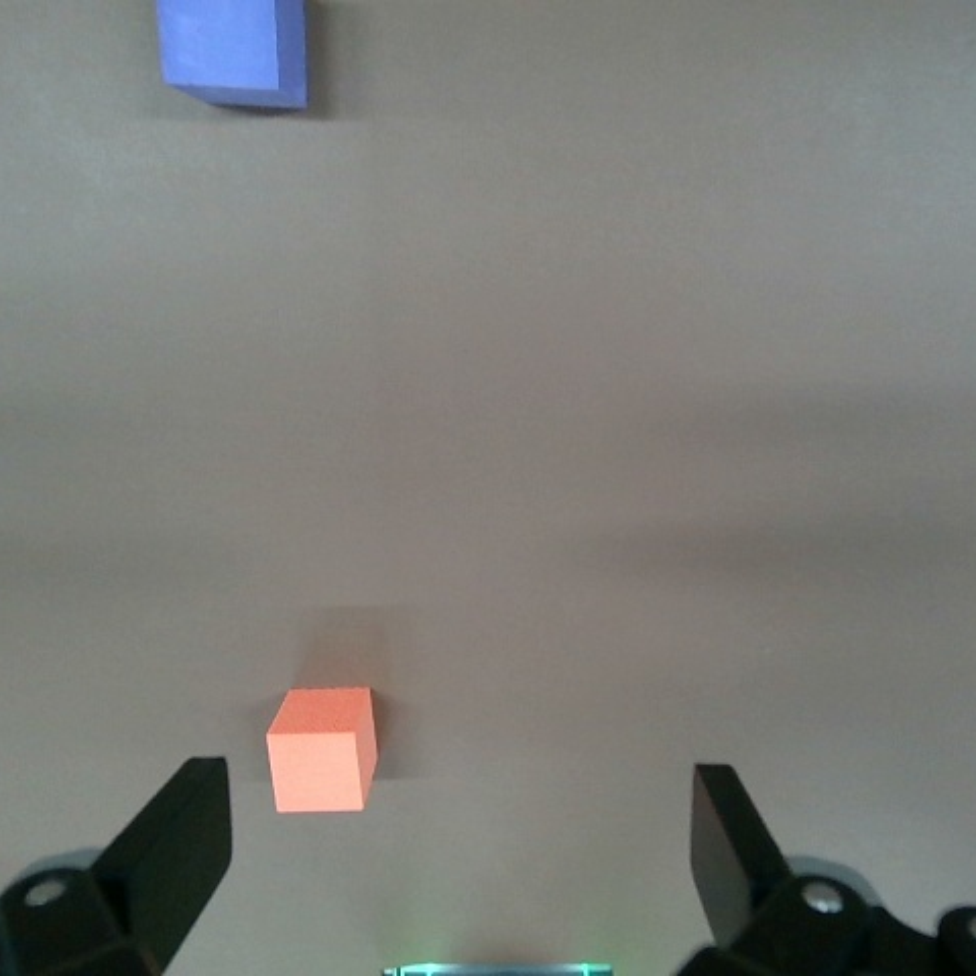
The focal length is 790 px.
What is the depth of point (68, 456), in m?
0.52
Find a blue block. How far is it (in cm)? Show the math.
Pixel: (232, 51)
Edge pixels: (161, 53), (306, 53)
Span in pixels = 306 − 161 = 145 px
Physical span ≈ 7.7 cm
Distance from the camera = focal length × physical span / span in pixels = 790 × 7.7 / 145 = 42.0 cm
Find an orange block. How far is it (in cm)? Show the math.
Pixel: (322, 747)
Edge pixels: (320, 690), (324, 810)
Span in pixels = √((324 − 320)² + (810 − 690)²) = 120 px
Physical span ≈ 8.2 cm
Distance from the camera = focal length × physical span / span in pixels = 790 × 8.2 / 120 = 54.0 cm
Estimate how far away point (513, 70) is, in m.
0.46
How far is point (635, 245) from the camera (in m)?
0.49
